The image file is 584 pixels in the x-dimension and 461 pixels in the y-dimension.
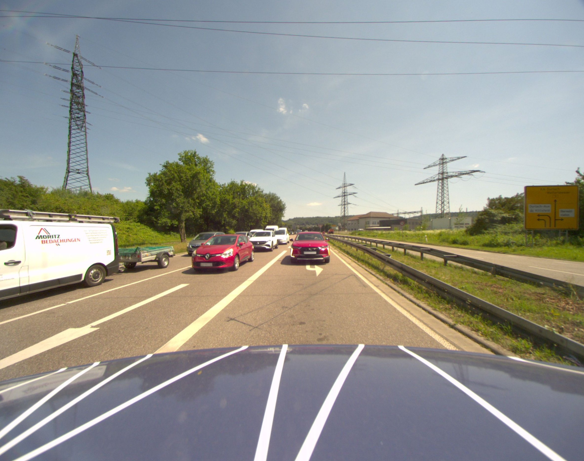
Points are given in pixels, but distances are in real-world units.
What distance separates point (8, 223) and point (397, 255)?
595 inches

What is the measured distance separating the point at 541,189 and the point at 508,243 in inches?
186

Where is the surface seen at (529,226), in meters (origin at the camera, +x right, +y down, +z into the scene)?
(18.33, -0.30, 18.10)

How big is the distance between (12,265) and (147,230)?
2808 cm

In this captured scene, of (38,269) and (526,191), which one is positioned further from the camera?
(526,191)

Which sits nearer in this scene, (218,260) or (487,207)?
(218,260)

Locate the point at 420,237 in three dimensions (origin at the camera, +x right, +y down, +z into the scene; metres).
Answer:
(22.43, 1.18, 40.21)

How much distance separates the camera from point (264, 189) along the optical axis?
3999 cm

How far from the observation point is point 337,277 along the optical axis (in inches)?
317

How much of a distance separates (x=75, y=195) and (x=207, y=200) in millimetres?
14949

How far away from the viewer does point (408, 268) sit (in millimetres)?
8930

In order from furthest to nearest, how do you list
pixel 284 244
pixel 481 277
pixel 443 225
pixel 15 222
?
1. pixel 443 225
2. pixel 284 244
3. pixel 481 277
4. pixel 15 222

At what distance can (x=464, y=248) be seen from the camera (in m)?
23.0

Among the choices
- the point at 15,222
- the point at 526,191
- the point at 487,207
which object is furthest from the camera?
the point at 487,207

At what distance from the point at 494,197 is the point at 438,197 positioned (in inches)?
1397

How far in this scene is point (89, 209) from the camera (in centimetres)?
2362

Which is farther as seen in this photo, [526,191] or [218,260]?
[526,191]

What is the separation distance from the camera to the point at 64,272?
223 inches

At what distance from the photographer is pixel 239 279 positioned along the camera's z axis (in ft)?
25.8

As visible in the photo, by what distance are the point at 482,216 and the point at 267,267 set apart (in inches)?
1388

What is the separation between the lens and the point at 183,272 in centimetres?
944

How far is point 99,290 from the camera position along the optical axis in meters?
6.59

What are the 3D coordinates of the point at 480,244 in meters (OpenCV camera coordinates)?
(18.41, 1.39, 22.72)
